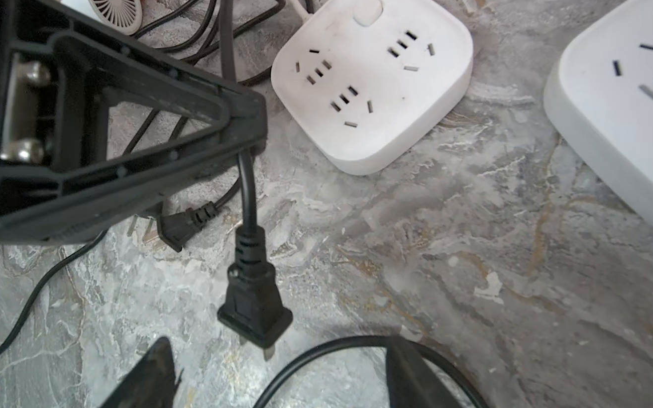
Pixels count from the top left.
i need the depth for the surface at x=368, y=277 About 0.197 m from the camera.
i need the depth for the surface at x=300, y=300 About 0.205 m from the camera.
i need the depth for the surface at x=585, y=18 About 0.191 m from the camera.
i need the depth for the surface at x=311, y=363 About 0.197 m from the camera.
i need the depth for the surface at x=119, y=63 About 0.083 m from the camera.
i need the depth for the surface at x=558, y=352 About 0.169 m from the camera.
